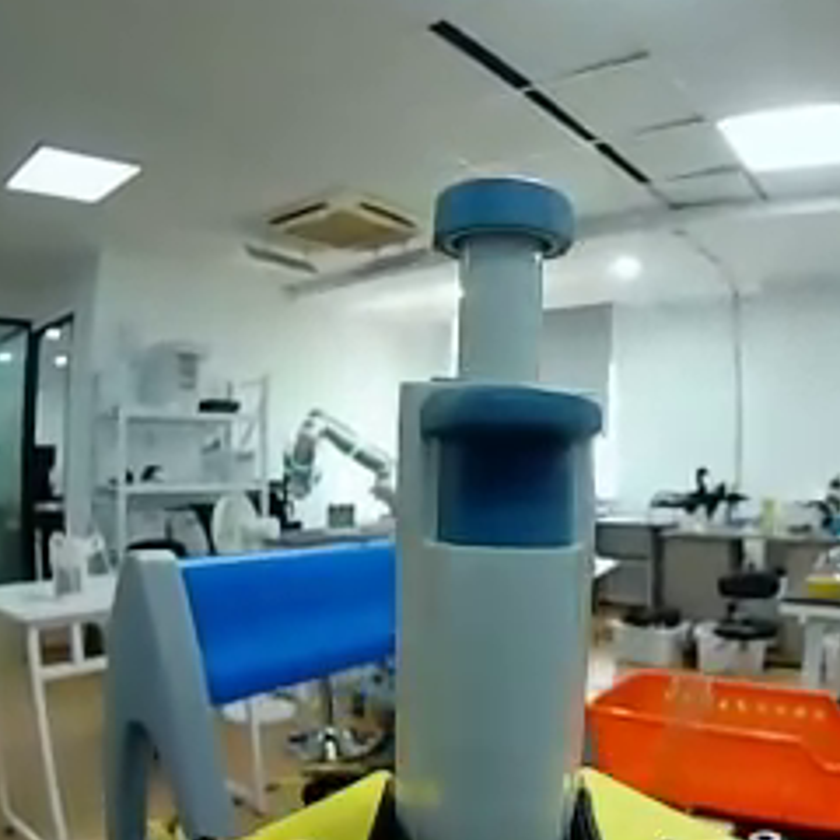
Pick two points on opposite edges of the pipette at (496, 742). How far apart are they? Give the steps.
Real size ≈ 2.0 cm
Edge pixels: (397, 734), (582, 749)
Size in pixels = √((582 − 397)² + (749 − 734)²) = 186 px
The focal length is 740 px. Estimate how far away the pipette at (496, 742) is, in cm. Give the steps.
Depth = focal length × real size / size in pixels = 740 × 2.0 / 186 = 8.0 cm
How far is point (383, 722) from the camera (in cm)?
310.0
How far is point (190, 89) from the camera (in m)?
2.536
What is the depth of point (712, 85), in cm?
252.5
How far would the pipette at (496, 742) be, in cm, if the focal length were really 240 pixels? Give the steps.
Depth = focal length × real size / size in pixels = 240 × 2.0 / 186 = 2.6 cm
